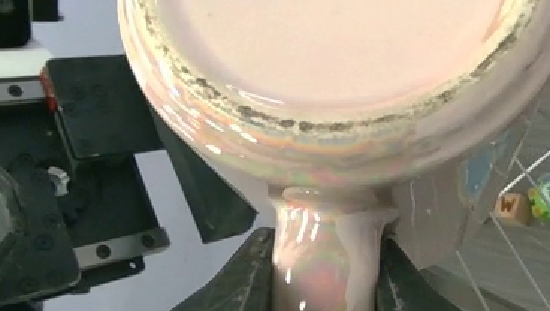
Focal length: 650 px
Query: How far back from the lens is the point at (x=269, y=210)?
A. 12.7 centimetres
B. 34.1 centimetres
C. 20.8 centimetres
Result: A
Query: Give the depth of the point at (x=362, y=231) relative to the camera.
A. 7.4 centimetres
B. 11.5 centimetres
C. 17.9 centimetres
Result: B
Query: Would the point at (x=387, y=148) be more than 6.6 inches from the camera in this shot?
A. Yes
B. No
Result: B
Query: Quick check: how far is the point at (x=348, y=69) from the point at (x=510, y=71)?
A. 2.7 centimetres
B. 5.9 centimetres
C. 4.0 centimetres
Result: A
